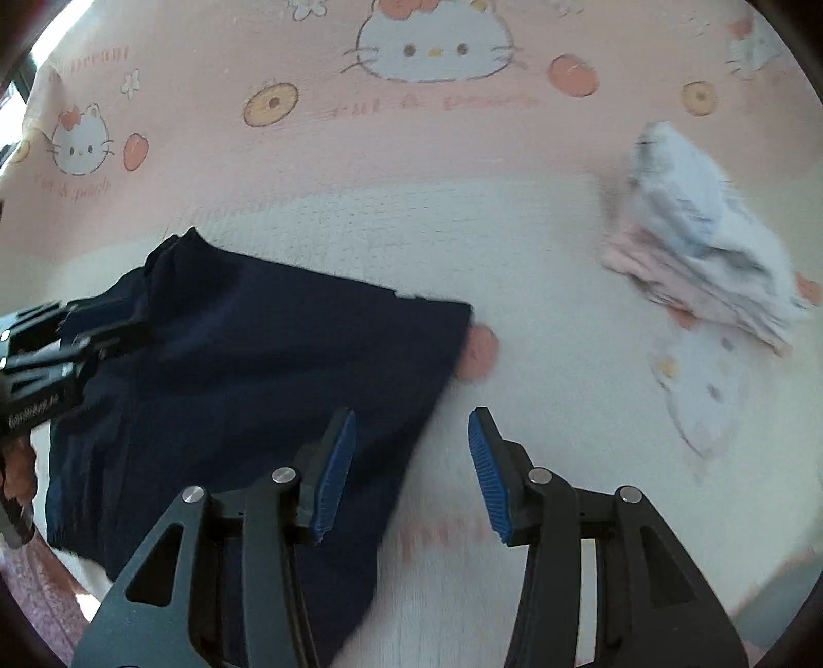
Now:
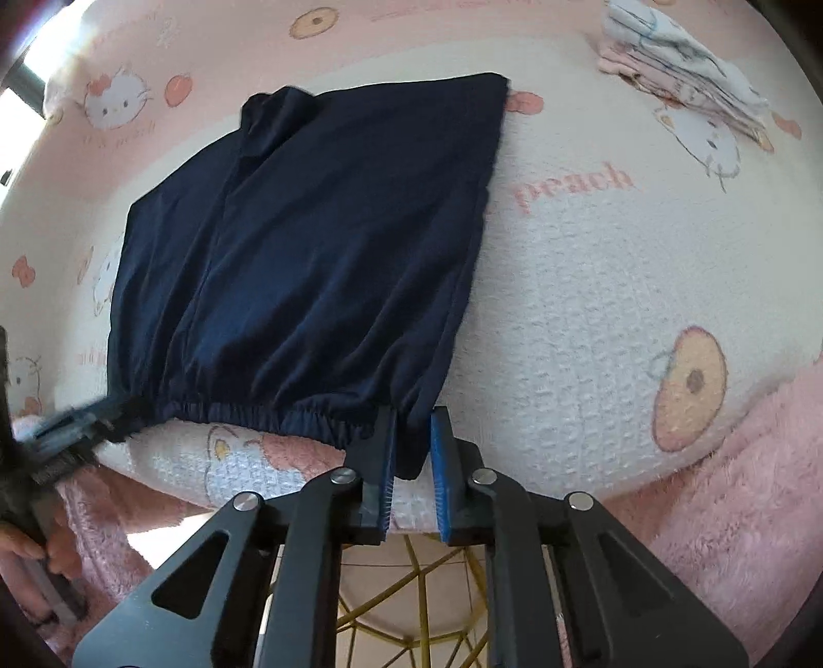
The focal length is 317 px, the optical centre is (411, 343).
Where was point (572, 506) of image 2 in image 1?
on the gripper
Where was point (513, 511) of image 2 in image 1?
on the gripper
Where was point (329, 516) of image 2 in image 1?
on the gripper
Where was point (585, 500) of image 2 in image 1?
on the gripper
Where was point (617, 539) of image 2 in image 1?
on the gripper
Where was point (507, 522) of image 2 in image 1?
on the gripper
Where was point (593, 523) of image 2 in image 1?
on the gripper
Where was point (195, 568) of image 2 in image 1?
on the gripper
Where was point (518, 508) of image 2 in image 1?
on the gripper
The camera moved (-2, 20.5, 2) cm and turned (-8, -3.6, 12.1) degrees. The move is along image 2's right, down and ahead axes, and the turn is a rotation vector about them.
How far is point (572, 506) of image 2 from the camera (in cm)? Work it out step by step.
In image 1: it moves with the camera, so can't triangulate
Depth by eye ≈ 6.2 cm
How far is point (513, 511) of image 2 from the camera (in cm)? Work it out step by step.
In image 1: it moves with the camera, so can't triangulate
Depth by eye ≈ 6.4 cm
